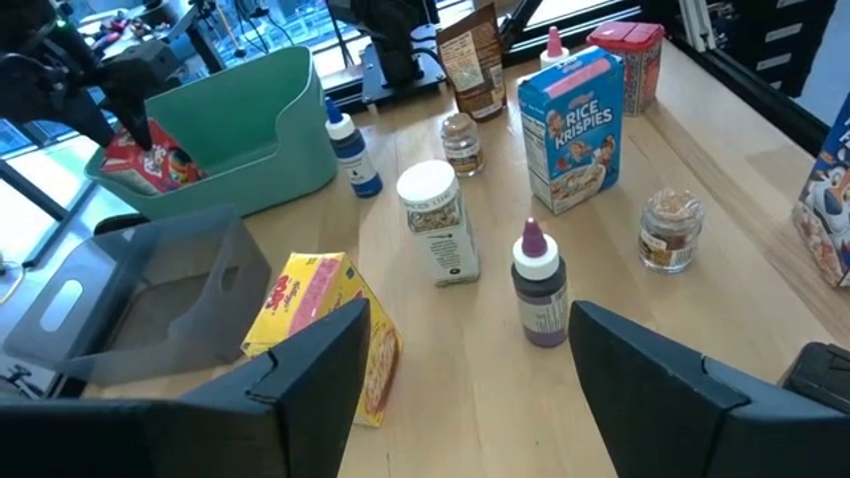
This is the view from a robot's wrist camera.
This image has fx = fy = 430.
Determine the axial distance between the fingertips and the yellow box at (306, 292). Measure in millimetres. 133 mm.
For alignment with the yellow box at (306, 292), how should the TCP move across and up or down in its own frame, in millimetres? 83 mm to the left and 59 mm down.
